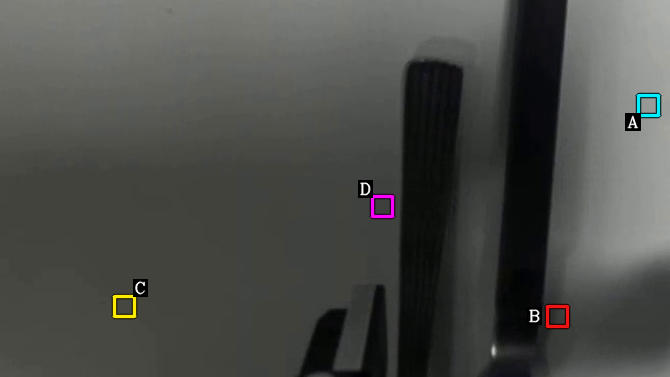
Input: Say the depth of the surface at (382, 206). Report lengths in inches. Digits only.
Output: 6.9
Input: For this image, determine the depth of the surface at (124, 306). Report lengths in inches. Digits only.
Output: 7.4
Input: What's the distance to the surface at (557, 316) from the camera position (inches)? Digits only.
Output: 7.2
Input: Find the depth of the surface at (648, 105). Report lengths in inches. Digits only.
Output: 6.5
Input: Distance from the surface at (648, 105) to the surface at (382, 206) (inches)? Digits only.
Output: 2.8
